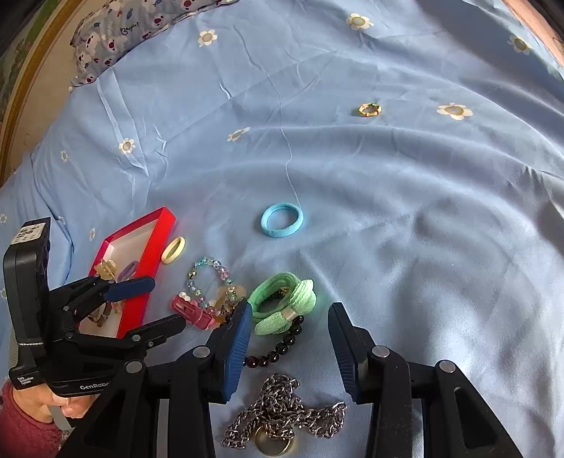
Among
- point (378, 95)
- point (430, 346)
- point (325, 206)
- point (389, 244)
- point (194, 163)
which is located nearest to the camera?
point (430, 346)

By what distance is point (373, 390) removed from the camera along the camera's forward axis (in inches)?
2.33

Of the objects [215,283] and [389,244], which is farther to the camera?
[215,283]

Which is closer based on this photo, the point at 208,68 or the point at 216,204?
the point at 216,204

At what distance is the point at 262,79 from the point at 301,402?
487 millimetres

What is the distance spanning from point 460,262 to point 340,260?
80 mm

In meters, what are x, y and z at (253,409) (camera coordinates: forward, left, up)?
(0.110, 0.018, -0.109)

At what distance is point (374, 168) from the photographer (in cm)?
18.1

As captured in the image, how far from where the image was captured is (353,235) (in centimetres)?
16.2

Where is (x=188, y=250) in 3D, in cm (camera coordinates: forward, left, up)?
(25.2, 10.7, -2.4)

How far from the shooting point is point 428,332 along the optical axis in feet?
0.309

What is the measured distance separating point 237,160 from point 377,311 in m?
0.270

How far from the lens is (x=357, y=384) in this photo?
2.46 inches

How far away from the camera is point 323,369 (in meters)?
0.111

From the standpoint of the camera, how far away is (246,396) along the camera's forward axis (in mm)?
119

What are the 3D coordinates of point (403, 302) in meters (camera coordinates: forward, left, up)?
(0.114, -0.068, -0.040)

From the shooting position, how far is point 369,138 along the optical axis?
0.203m

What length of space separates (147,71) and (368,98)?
1.693 feet

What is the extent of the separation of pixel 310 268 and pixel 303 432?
0.109 meters

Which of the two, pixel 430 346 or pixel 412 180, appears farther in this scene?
pixel 412 180

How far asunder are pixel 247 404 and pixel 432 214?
0.177 metres

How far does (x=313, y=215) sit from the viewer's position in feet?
0.628

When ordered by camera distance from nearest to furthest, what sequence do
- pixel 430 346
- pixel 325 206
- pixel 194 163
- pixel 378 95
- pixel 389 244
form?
1. pixel 430 346
2. pixel 389 244
3. pixel 325 206
4. pixel 378 95
5. pixel 194 163
